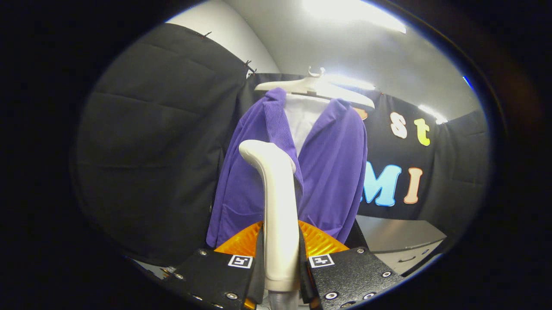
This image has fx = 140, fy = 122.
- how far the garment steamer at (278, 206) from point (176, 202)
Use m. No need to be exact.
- roughly 0.88 meters
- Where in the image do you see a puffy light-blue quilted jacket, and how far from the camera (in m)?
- I don't see a puffy light-blue quilted jacket.
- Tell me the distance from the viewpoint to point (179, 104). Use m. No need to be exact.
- roughly 0.62 meters
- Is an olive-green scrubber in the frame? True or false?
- false
